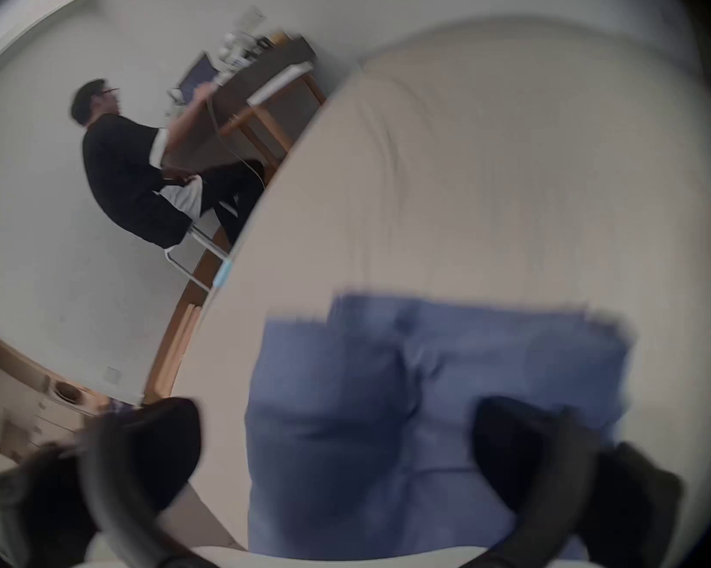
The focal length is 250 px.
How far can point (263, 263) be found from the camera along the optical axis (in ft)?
1.10

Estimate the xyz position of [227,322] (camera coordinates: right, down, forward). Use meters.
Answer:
(-0.184, 0.057, 0.320)

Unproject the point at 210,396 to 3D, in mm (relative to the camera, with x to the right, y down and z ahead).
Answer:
(-193, 153, 269)

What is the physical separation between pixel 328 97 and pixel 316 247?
4.211ft

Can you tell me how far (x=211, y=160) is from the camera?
3.291ft

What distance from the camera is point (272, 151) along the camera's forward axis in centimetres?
101.8

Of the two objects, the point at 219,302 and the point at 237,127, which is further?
the point at 237,127

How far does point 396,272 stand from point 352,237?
7.5 centimetres

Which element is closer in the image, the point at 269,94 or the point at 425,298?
the point at 425,298

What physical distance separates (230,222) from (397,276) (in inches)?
44.46

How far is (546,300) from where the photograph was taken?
148mm

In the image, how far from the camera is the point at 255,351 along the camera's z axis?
265mm

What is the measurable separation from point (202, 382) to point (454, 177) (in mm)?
421

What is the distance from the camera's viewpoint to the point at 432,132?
287mm

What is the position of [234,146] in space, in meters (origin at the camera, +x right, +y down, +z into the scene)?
(-0.570, -0.667, 0.964)

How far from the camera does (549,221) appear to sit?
0.550ft

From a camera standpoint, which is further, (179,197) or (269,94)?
(179,197)

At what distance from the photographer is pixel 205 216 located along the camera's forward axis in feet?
4.22

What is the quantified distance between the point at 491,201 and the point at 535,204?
44 mm

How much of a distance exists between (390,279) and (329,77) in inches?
52.90

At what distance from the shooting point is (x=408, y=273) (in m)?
0.21

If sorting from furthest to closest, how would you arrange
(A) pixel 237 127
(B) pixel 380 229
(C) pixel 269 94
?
1. (A) pixel 237 127
2. (C) pixel 269 94
3. (B) pixel 380 229

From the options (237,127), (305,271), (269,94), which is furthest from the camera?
(237,127)
